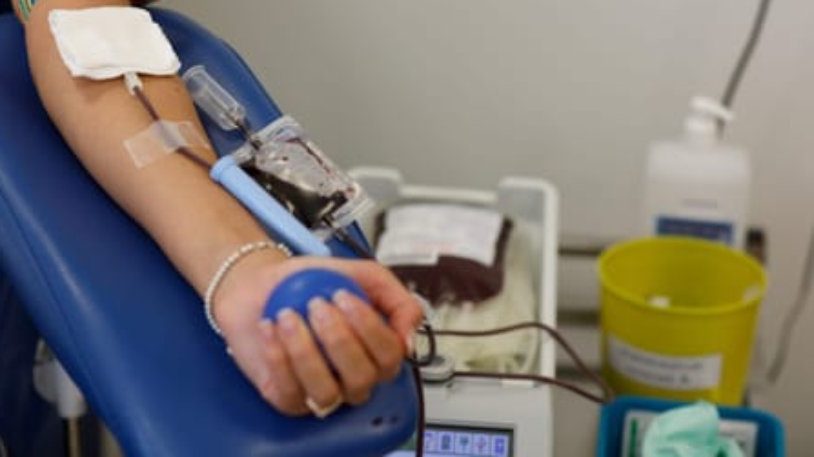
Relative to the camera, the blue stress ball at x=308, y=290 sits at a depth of 4 feet.
